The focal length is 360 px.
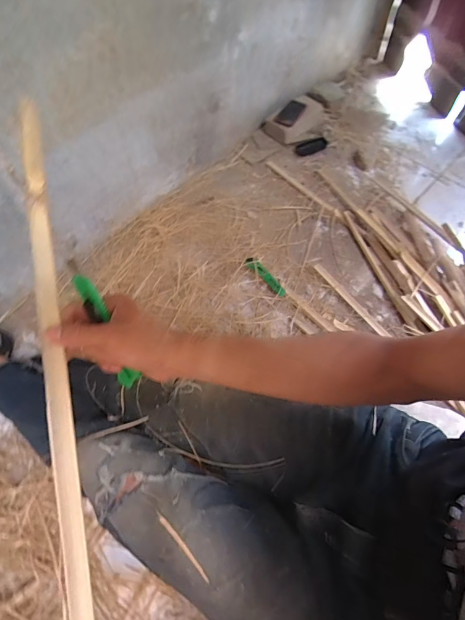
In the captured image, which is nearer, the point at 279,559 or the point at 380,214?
the point at 279,559

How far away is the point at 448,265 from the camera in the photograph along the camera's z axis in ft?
3.11

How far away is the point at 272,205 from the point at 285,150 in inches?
11.08

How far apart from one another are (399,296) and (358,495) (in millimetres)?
658

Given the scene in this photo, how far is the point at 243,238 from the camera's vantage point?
1.08 meters

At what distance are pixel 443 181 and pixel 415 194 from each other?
0.15 meters

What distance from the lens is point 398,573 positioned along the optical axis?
379mm

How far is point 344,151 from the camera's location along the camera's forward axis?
4.226ft

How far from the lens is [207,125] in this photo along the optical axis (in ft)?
3.79

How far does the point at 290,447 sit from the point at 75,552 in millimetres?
289

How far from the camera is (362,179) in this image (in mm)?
1204

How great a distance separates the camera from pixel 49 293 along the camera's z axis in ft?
1.19

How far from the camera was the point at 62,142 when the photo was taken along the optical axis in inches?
32.67

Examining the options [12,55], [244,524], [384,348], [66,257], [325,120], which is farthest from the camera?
[325,120]

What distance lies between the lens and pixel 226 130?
121.9 centimetres

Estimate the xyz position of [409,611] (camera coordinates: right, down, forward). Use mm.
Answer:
(176, 299, 362)

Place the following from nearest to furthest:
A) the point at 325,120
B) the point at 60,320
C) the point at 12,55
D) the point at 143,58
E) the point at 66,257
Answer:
the point at 60,320 < the point at 12,55 < the point at 143,58 < the point at 66,257 < the point at 325,120

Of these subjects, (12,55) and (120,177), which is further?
(120,177)

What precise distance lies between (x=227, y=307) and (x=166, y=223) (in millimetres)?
331

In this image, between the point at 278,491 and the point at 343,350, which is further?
the point at 278,491

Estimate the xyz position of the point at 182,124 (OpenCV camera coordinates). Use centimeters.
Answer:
(-15.0, -55.3, 108.4)

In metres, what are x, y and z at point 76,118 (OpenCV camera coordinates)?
(-0.353, -0.435, 0.828)

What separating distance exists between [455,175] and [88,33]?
1157 millimetres
